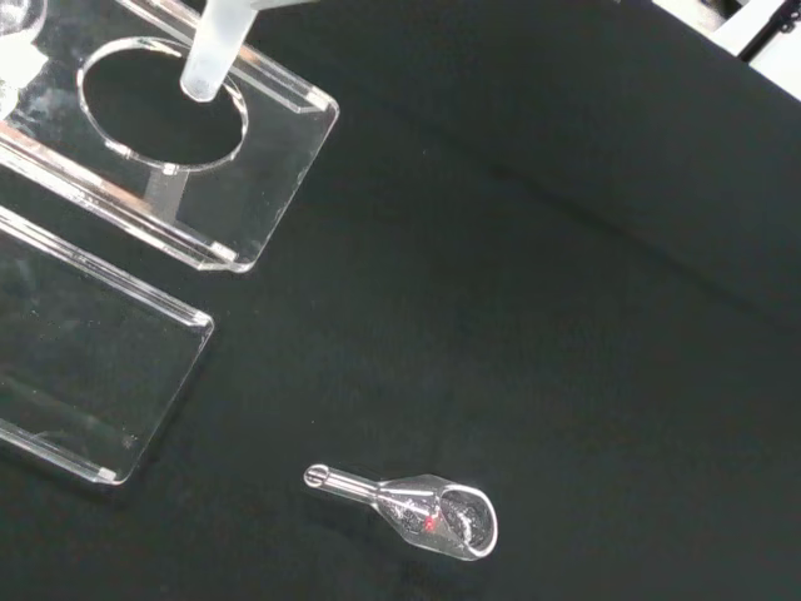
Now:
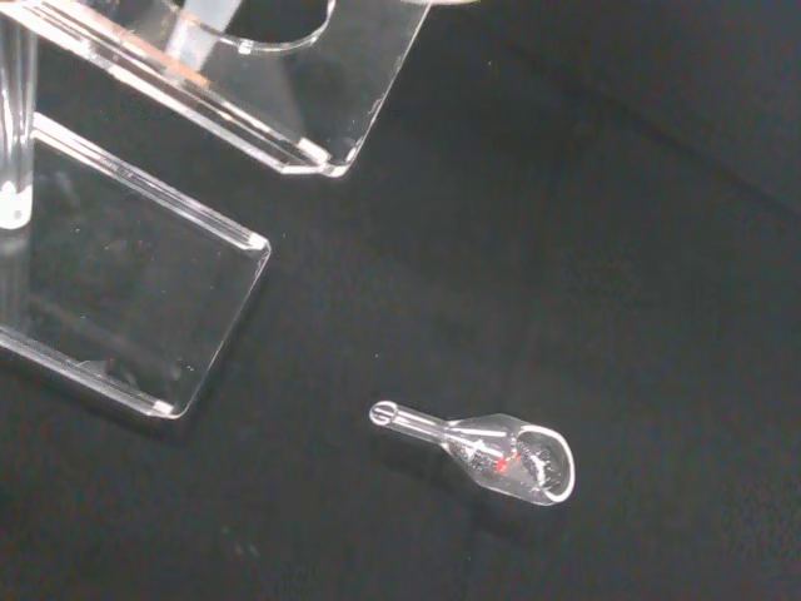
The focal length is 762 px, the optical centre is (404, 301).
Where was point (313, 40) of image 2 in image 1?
[230, 159]
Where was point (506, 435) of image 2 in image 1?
[433, 494]
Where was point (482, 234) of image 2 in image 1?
[413, 308]
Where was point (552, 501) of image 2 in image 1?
[476, 556]
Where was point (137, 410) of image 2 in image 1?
[83, 477]
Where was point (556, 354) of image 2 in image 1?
[482, 418]
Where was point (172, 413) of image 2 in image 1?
[115, 480]
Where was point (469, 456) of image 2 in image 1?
[399, 515]
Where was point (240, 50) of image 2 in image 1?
[165, 172]
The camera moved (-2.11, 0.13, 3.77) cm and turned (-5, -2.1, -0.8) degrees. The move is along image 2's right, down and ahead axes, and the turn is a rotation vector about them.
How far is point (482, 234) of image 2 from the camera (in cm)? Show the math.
Same point in image 1: (413, 308)
Lens distortion: small
Without the rotation = (413, 308) rotated by (5, 2.1, 0.8) degrees = (441, 242)
Parallax in x = 441 − 482 = -41 px
Pixels from centre = 441 − 404 = 37 px
Depth = (focal length × move right − pixels from centre × move ahead) ÷ parallax = (762 × (-2.11) − 37 × 3.77) ÷ (-41) = (-1607.82 − 139.49) ÷ (-41) = -1747.31 ÷ (-41) = 42.6 cm
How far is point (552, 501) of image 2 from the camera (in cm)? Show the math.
Same point in image 1: (476, 556)
Lens distortion: small
Without the rotation = (476, 556) rotated by (5, 2.1, 0.8) degrees = (499, 486)
Parallax in x = 499 − 552 = -53 px
Pixels from centre = 499 − 404 = 95 px
Depth = (focal length × move right − pixels from centre × move ahead) ÷ parallax = (762 × (-2.11) − 95 × 3.77) ÷ (-53) = (-1607.82 − 358.15) ÷ (-53) = -1965.97 ÷ (-53) = 37.1 cm
